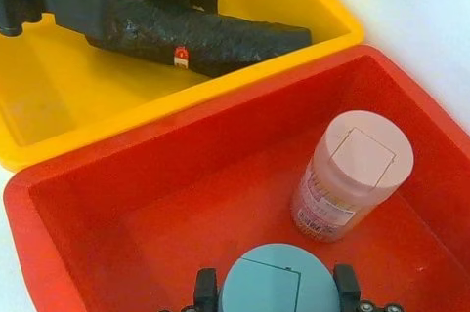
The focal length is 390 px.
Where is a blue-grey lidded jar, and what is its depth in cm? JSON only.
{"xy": [277, 306], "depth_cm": 15.2}
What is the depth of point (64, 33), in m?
0.299
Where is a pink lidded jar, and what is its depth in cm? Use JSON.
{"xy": [349, 174], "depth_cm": 19.1}
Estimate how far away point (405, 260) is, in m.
0.263
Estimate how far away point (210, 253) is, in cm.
24.1
